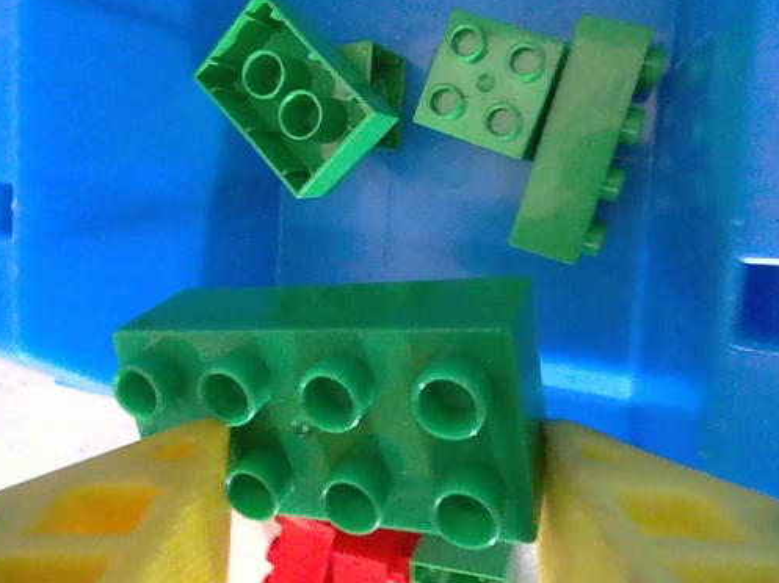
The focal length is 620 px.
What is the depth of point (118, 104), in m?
0.150
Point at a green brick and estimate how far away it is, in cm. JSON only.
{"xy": [375, 403], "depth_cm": 8.5}
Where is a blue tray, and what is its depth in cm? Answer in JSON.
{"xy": [65, 184], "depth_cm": 13.8}
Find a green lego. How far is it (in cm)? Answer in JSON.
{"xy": [612, 63], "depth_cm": 15.6}
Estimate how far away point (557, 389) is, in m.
0.197
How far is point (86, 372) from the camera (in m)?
0.148
